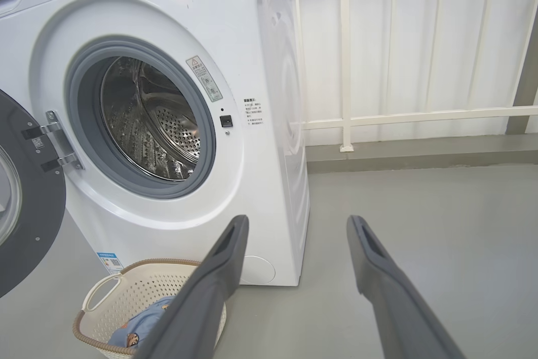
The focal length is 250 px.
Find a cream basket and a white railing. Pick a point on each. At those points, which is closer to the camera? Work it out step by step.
Cream basket: pixel (153, 278), depth ~ 64.7 cm
White railing: pixel (417, 117), depth ~ 117.6 cm
Comparison: 64.7 < 117.6
Closer to the camera: cream basket
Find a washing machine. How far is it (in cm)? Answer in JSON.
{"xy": [133, 119], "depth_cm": 72.4}
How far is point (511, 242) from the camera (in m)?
0.69
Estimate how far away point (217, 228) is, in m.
0.58
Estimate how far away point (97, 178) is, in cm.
58.1
